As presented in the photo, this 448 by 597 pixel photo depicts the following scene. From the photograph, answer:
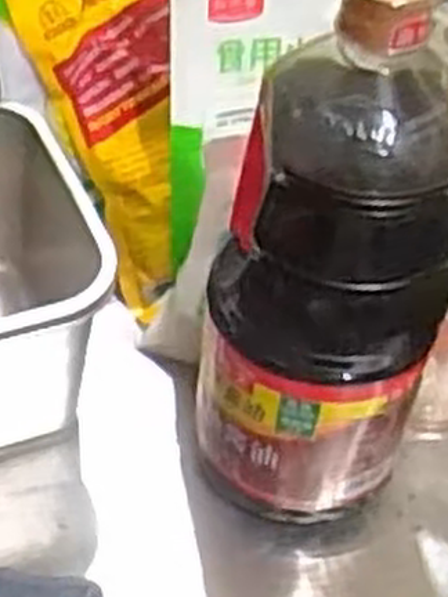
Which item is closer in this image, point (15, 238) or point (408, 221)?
point (408, 221)

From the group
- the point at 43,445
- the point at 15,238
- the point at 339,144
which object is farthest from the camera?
the point at 15,238

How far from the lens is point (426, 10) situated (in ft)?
1.39

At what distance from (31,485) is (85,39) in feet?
0.89

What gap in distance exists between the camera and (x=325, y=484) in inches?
22.29

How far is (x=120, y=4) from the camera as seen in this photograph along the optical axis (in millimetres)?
704

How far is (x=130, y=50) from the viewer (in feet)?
2.31

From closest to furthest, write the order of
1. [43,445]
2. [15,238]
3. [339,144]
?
[339,144] → [43,445] → [15,238]

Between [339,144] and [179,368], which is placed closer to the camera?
[339,144]

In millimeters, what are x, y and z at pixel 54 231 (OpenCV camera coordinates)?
(-109, -43, 707)

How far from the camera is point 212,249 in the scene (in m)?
0.58

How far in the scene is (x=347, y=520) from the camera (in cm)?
61.4

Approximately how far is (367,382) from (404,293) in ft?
0.17

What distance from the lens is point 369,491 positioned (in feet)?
1.95

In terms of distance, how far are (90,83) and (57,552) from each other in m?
0.29

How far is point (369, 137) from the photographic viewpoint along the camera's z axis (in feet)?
1.44

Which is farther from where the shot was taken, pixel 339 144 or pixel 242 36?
pixel 242 36

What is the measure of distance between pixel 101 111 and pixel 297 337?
10.50 inches

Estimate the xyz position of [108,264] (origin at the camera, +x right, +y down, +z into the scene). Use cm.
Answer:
(-5.9, -1.7, 55.9)

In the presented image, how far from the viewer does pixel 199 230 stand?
0.57 meters

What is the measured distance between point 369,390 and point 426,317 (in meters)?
0.05

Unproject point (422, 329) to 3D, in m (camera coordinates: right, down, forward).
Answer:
(0.088, 0.014, 0.507)

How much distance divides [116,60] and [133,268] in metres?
0.13
